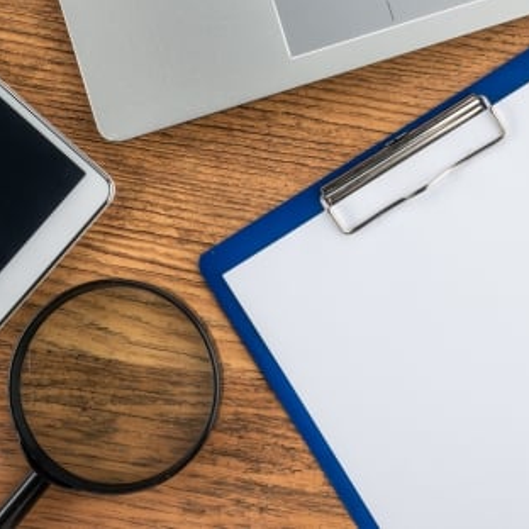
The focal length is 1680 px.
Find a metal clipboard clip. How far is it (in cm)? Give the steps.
Pixel: (411, 163)
Endpoints: (329, 214), (494, 111)
Span in the image = sqrt((494 - 329)^2 + (214 - 111)^2) = 195 px
True span ≈ 9.6 cm
Depth = focal length * true span / span in the image = 1680 * 9.6 / 195 = 82.7 cm
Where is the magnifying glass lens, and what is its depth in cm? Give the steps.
Pixel: (117, 387)
Endpoints: (72, 473), (165, 297)
Span in the image = sqrt((165 - 72)^2 + (473 - 297)^2) = 199 px
True span ≈ 9.7 cm
Depth = focal length * true span / span in the image = 1680 * 9.7 / 199 = 81.9 cm
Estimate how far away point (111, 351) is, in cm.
81.8
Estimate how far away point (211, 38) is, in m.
0.805
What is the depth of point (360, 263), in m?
0.829
